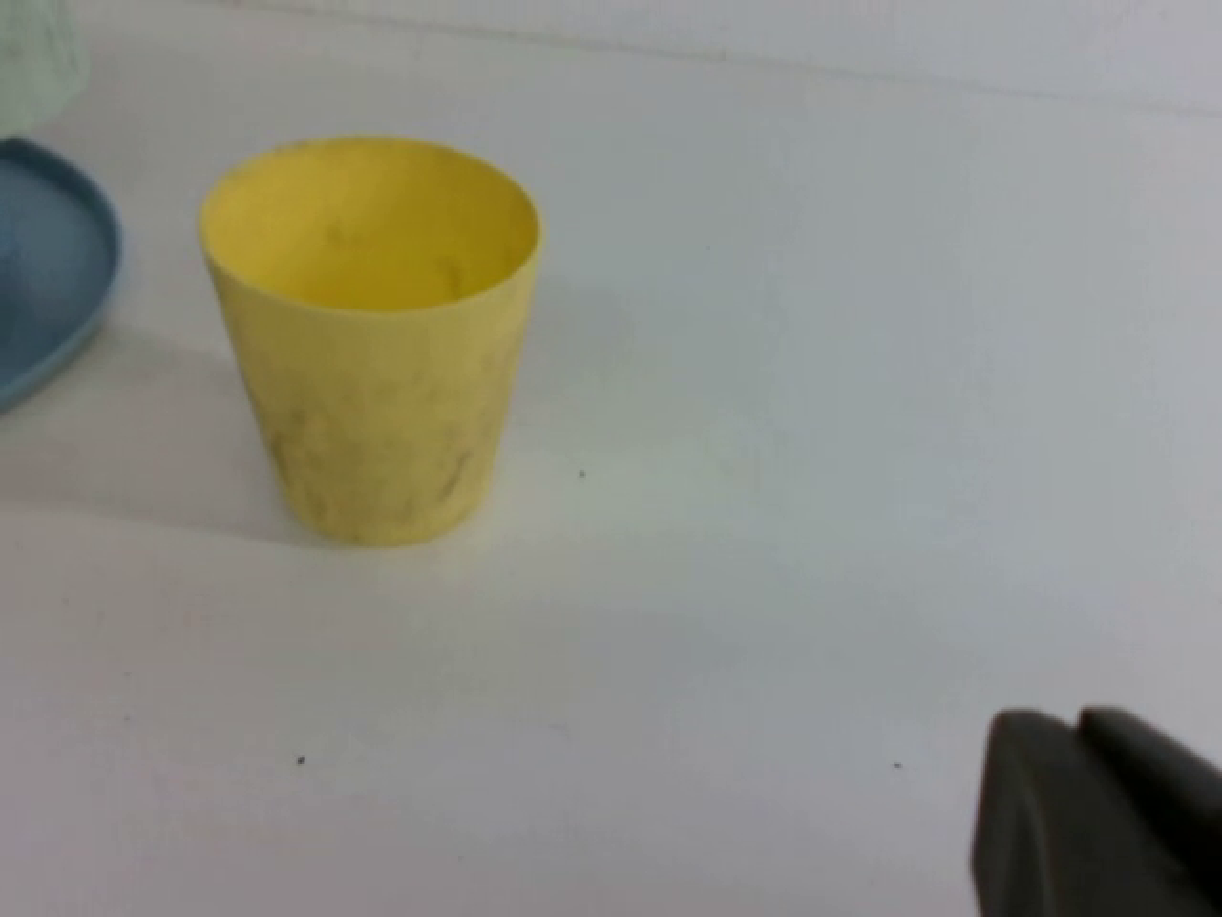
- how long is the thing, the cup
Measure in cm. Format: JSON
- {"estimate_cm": 10.3}
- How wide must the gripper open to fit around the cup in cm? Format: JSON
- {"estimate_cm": 7.1}
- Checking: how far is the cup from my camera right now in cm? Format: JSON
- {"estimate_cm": 24.8}
